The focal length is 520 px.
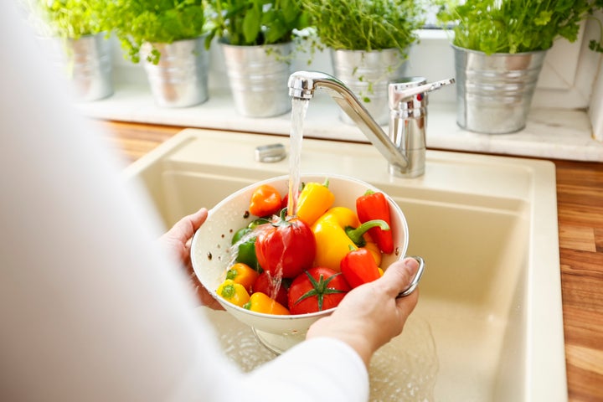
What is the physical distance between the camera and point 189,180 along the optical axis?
103 centimetres

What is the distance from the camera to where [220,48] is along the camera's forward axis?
119 cm

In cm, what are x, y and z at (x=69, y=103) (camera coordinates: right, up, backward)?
(-10, 4, -23)

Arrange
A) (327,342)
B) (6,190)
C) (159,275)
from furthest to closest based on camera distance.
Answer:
(327,342) > (159,275) > (6,190)

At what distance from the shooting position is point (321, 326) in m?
0.51

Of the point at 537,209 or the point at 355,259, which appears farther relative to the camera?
the point at 537,209

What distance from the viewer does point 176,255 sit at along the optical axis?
72cm

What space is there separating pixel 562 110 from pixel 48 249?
1.07 m

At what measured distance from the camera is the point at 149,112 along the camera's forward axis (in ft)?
3.95

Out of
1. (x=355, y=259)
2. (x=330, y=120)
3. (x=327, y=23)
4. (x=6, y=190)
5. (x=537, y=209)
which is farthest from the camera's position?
(x=330, y=120)

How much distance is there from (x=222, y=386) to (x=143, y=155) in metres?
0.84

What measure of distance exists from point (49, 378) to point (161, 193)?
0.83 meters

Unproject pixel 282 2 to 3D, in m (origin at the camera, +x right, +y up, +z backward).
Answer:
(-0.04, 0.37, -0.98)

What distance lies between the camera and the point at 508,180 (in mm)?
871

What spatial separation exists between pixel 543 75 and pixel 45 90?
1034mm

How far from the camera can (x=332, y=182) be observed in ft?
2.73

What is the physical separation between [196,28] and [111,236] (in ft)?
3.11

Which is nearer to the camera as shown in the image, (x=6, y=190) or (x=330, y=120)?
(x=6, y=190)

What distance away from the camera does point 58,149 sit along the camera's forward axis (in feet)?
0.72

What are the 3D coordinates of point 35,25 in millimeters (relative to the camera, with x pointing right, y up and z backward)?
(-616, 407, -1216)

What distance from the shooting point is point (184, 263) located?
0.74 meters

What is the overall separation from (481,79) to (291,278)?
491 millimetres

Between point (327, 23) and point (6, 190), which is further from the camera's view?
point (327, 23)
